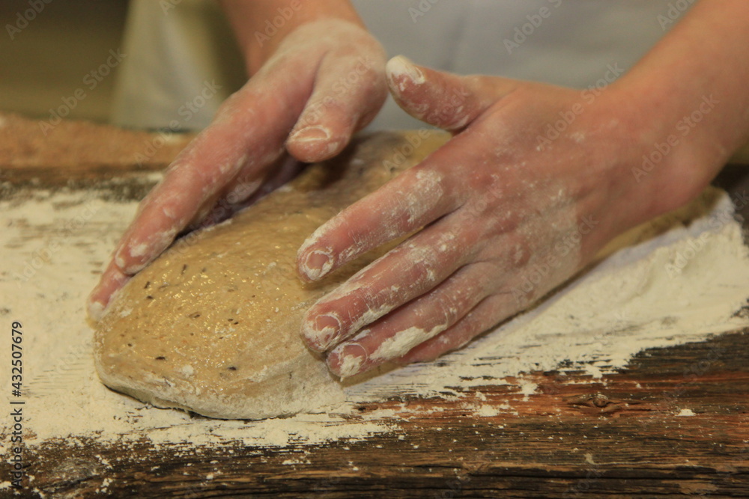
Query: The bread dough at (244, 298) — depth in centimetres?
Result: Close to 36.3 centimeters.
